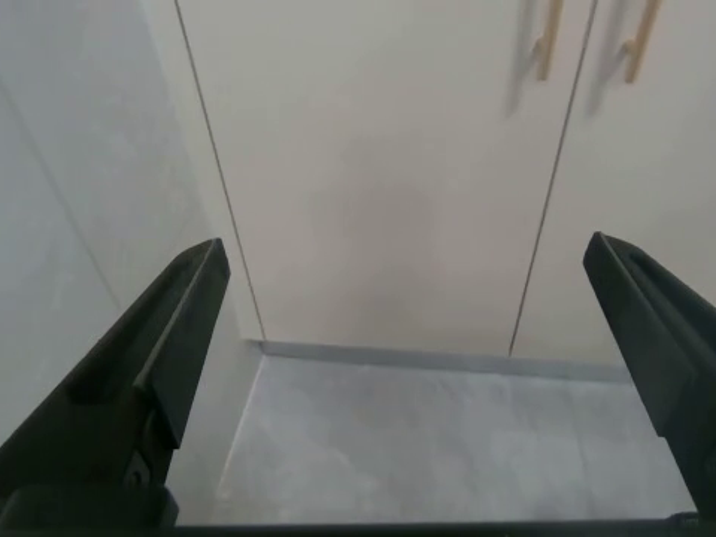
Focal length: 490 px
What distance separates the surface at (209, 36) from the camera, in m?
0.485 metres
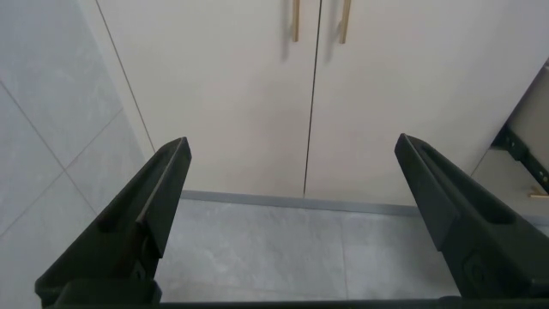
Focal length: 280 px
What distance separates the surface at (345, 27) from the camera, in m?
0.453 metres
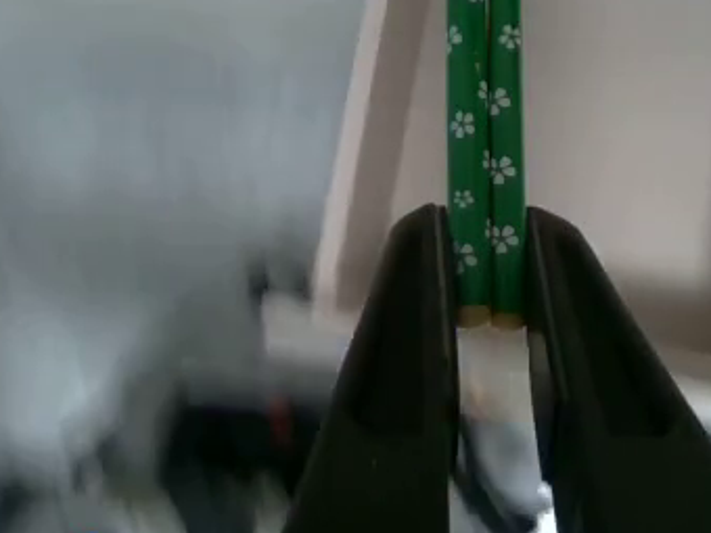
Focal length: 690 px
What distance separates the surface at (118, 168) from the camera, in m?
1.195 metres
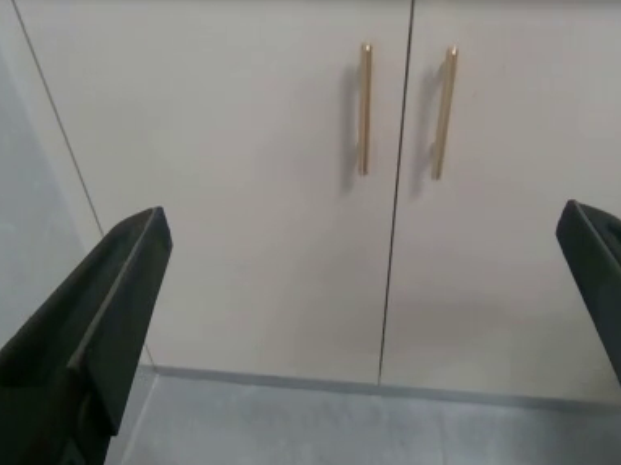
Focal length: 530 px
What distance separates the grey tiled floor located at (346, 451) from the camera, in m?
0.907 metres
